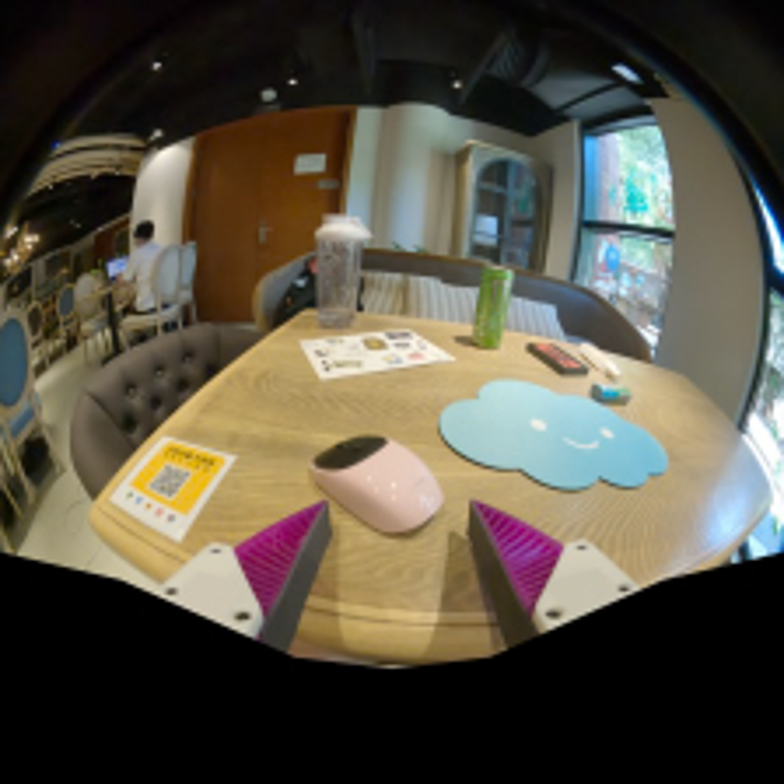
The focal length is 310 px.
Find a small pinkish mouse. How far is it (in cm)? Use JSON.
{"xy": [379, 481], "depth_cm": 20.5}
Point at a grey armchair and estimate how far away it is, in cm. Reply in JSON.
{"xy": [141, 386], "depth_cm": 51.5}
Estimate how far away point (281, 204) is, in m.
2.578
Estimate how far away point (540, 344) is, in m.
0.567
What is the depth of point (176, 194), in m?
2.143
